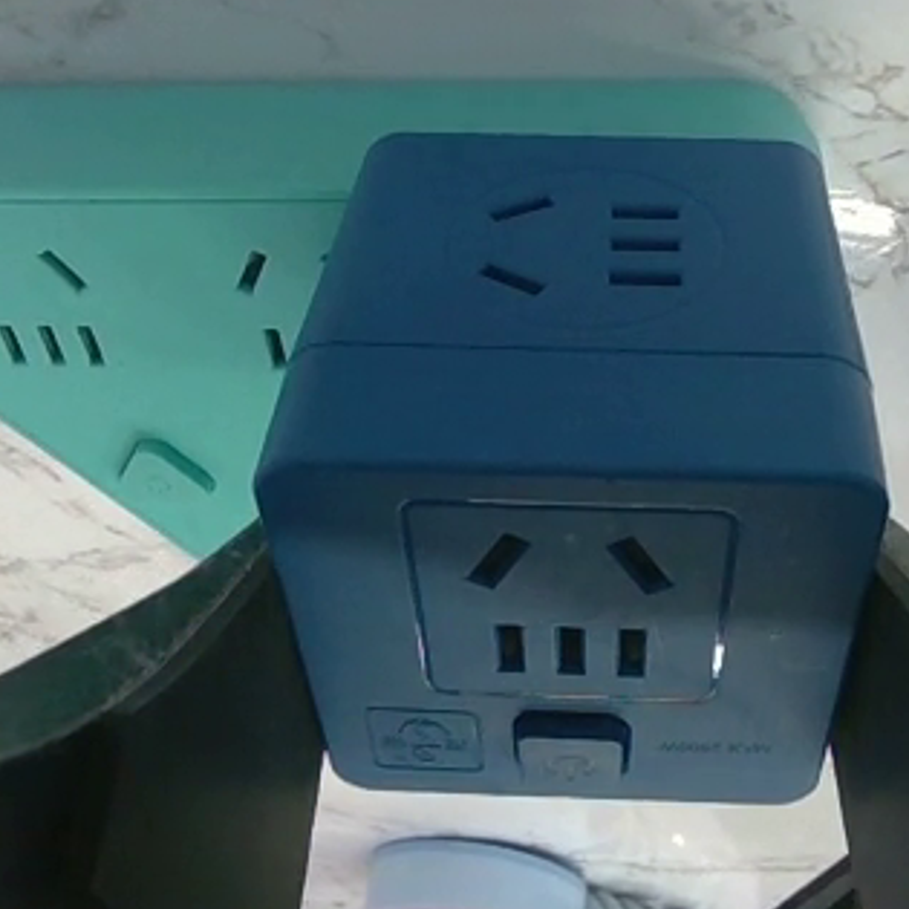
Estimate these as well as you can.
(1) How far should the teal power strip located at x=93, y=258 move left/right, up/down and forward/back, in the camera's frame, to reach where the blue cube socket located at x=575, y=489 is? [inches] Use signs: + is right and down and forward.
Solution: (+2.8, +1.0, -2.4)
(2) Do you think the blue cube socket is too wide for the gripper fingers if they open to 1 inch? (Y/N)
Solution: Y
